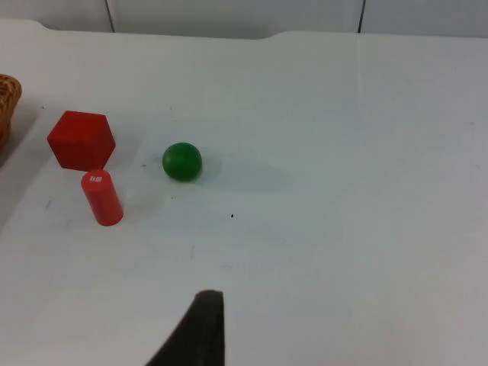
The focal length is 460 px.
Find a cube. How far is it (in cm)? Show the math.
Pixel: (81, 142)
Endpoints: (47, 137), (115, 145)
Span in pixels = √((115 − 47)² + (145 − 137)²) = 68 px
Actual span ≈ 7.7 cm
Depth = focal length × actual span / span in pixels = 460 × 7.7 / 68 = 52.1 cm
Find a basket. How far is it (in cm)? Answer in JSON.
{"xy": [12, 97], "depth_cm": 54.2}
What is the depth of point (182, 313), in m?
0.424
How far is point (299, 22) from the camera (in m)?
0.730
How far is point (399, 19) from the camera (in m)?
0.710
